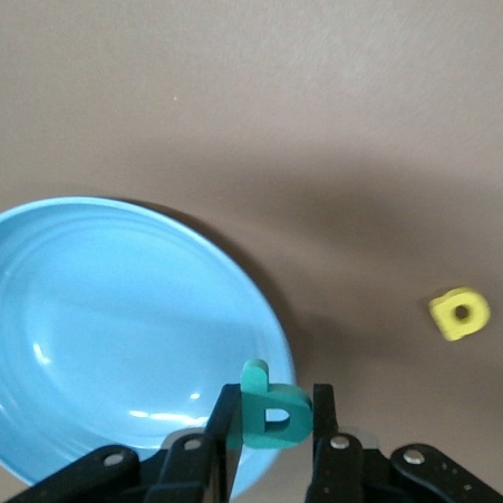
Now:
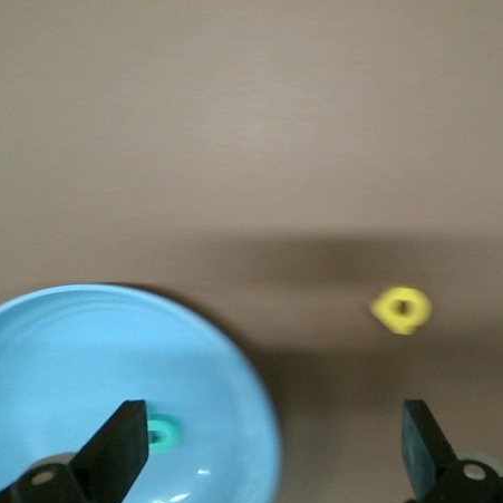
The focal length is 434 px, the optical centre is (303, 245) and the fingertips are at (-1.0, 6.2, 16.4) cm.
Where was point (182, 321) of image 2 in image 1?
[216, 265]
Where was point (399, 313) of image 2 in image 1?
[457, 319]
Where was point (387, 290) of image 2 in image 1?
[452, 290]
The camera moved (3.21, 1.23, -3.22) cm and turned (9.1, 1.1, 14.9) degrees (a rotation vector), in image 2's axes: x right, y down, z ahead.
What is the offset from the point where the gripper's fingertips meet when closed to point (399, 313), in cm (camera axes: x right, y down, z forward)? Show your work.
In image 1: (457, 319)
Lens distortion: small
With the camera's turn undone = (457, 319) rotated by (-9.1, -1.1, -14.9) degrees = (476, 348)
Parallax in x = 476 - 399 = 77 px
Pixels from centre = 476 - 303 = 173 px
Depth = (focal length * move right - pixels from centre * move ahead) / parallax = (434 * 3.21 - 173 * (-3.22)) / 77 = (1393.14 - (-557.06)) / 77 = 1950.2 / 77 = 25.3 cm
Right of the camera = (x - centre x) * depth / focal length = (399 - 303) * 25.3 / 434 = 5.6 cm
Down from the camera = (y - centre y) * depth / focal length = (313 - 245) * 25.3 / 434 = 4.0 cm
Offset = (right, down, depth) - fingertips = (5.6, 4.0, 25.3) - (-1.0, 6.2, 16.4) = (6.6, -2.2, 8.9) cm
Is that point where the fingertips would close? no
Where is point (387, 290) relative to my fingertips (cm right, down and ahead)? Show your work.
In image 1: (452, 290)
Lens distortion: small
With the camera's turn undone = (452, 290) rotated by (-9.1, -1.1, -14.9) degrees = (462, 320)
Parallax in x = 462 - 387 = 75 px
Pixels from centre = 462 - 303 = 159 px
Depth = (focal length * move right - pixels from centre * move ahead) / parallax = (434 * 3.21 - 159 * (-3.22)) / 75 = (1393.14 - (-511.98)) / 75 = 1905.12 / 75 = 25.4 cm
Right of the camera = (x - centre x) * depth / focal length = (387 - 303) * 25.4 / 434 = 4.9 cm
Down from the camera = (y - centre y) * depth / focal length = (290 - 245) * 25.4 / 434 = 2.6 cm
Offset = (right, down, depth) - fingertips = (4.9, 2.6, 25.4) - (-1.0, 6.2, 16.4) = (5.9, -3.6, 9.0) cm
Is that point where the fingertips would close? no
